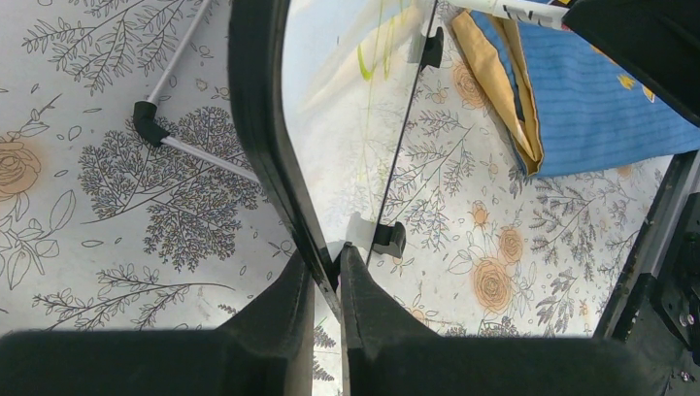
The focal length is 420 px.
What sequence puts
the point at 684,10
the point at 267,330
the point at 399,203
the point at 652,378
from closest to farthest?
the point at 267,330
the point at 684,10
the point at 399,203
the point at 652,378

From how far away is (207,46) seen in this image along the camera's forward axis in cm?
25.1

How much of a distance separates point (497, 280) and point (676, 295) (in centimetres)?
24.1

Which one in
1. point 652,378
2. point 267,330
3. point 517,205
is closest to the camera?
point 267,330

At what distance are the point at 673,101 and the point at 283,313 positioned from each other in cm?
21.0

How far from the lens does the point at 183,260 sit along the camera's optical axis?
213mm

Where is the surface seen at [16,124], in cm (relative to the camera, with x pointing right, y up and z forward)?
(-15.9, 3.5, 19.1)

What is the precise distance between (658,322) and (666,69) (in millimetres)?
317

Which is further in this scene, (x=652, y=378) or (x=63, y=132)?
(x=652, y=378)

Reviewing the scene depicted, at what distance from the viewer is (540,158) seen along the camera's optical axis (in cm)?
35.7

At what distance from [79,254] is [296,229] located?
154 millimetres

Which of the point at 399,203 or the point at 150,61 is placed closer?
the point at 150,61

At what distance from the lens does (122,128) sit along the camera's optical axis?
0.704 feet

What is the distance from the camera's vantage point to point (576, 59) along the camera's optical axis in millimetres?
436

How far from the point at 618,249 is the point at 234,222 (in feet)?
1.248

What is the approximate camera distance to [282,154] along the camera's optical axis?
0.239 ft

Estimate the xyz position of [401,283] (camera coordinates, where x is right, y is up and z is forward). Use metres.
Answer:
(0.034, -0.057, 0.278)

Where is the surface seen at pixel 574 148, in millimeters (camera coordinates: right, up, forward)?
(208, 46, 394)

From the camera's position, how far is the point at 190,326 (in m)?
0.207

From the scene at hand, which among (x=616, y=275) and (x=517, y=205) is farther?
(x=616, y=275)

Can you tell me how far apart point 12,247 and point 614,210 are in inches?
19.27

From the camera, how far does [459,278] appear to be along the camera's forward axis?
0.304 m

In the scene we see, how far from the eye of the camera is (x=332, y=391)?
0.235 metres
